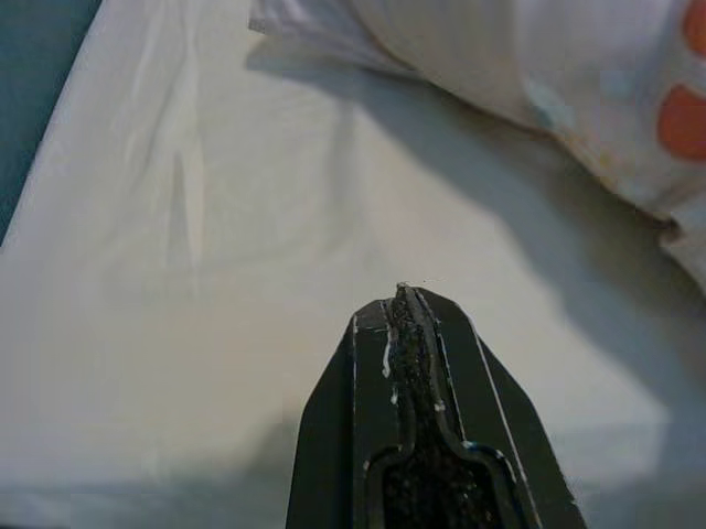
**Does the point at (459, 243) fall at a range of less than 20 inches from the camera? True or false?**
true

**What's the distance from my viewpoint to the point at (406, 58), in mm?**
Depth: 303 millimetres.

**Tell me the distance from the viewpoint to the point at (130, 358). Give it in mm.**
249 millimetres, roughly.

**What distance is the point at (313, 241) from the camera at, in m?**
Maybe 0.270 metres.

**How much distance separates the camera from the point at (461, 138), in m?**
Roughly 0.292 metres from the viewpoint.

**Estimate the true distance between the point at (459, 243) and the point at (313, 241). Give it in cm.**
Roughly 8.6 centimetres in a straight line.

